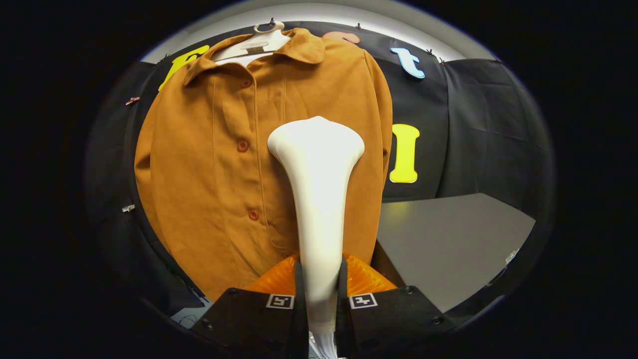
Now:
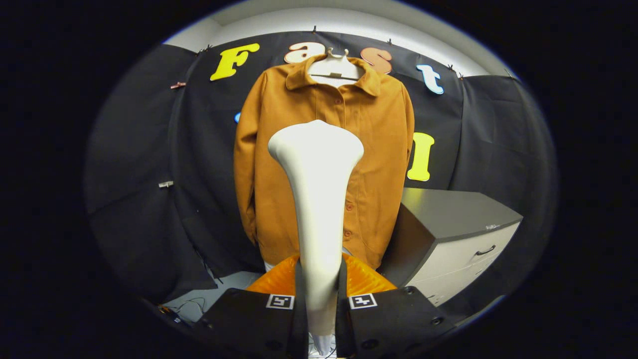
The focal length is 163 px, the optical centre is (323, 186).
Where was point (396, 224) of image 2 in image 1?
hidden
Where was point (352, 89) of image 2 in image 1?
[272, 61]
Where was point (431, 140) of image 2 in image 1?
[416, 132]
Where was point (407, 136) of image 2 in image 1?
[382, 124]
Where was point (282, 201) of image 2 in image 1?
[196, 249]
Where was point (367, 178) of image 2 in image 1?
hidden
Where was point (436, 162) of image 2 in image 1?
[423, 158]
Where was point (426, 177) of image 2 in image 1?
[414, 178]
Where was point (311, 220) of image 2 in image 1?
moved
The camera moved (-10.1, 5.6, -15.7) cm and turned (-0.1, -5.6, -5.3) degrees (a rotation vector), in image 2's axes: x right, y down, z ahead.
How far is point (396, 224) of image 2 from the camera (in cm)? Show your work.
In image 1: hidden, so can't triangulate
Estimated depth ≈ 37.5 cm
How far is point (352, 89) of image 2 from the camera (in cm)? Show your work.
In image 1: (272, 61)
Lens distortion: too large to triangulate
Estimated depth ≈ 30.4 cm
